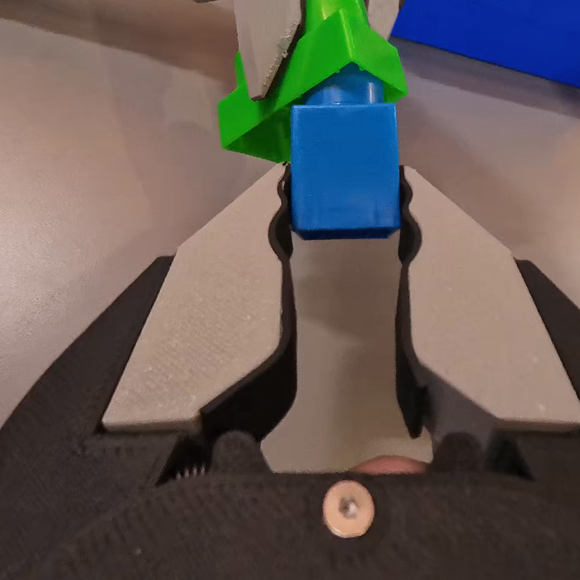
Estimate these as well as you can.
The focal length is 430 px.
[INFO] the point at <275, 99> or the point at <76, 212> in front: The point at <275, 99>
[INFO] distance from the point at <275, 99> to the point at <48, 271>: 14.6 cm
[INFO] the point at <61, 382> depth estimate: 7.7 cm
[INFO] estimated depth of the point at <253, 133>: 14.4 cm
